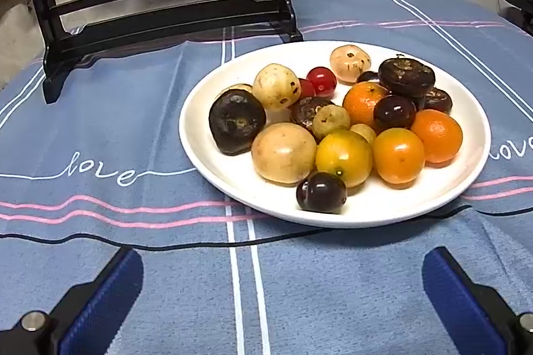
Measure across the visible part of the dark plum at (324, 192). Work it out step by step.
True span ≈ 3.0 cm
Endpoints: (296, 189), (346, 195)
Span in the image = √((346 - 296)² + (195 - 189)²) = 50 px
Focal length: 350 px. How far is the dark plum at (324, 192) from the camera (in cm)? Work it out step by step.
Depth = focal length · true span / span in the image = 350 · 3.0 / 50 = 21.0 cm
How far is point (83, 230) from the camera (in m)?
0.212
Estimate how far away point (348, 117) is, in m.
0.253
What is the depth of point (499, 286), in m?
0.173
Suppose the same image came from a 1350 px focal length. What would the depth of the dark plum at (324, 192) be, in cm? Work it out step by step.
Depth = focal length · true span / span in the image = 1350 · 3.0 / 50 = 81.0 cm
